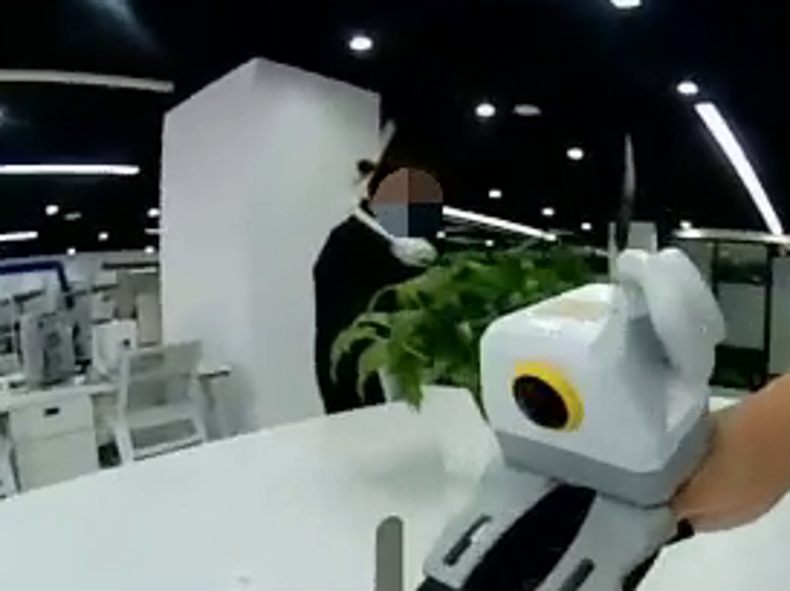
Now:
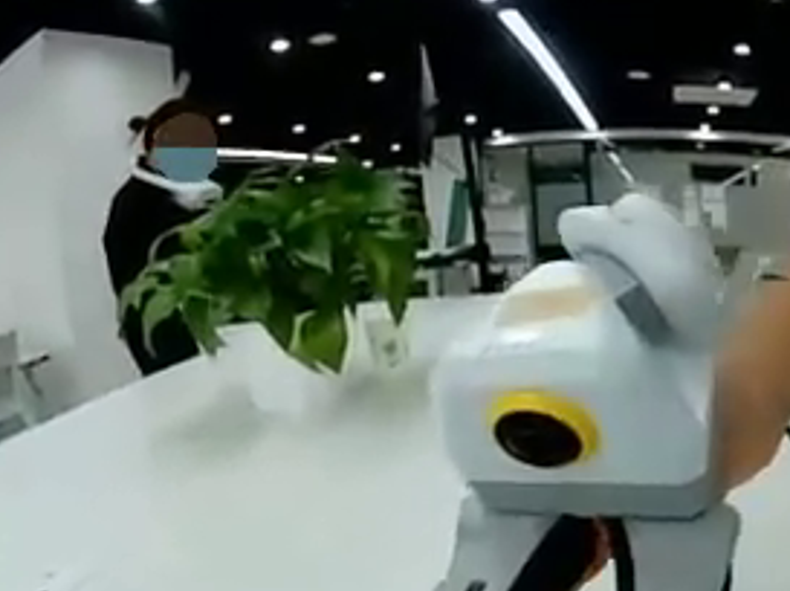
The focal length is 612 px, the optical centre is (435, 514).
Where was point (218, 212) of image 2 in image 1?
[438, 277]
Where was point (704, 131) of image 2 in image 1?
out of view
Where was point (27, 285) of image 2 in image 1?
[214, 299]
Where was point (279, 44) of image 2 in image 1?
[484, 109]
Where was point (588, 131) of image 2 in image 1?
[773, 234]
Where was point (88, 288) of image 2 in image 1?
[273, 314]
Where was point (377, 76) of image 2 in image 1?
[576, 154]
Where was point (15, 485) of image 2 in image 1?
[209, 490]
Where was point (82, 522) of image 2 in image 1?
[276, 539]
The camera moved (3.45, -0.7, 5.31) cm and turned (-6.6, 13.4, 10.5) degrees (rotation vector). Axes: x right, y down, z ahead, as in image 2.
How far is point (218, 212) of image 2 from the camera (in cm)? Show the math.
In image 1: (438, 277)
Lens distortion: too large to triangulate
Depth ≈ 67.7 cm
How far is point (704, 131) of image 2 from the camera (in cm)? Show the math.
In image 1: out of view, so can't triangulate
Depth ≈ 450.2 cm
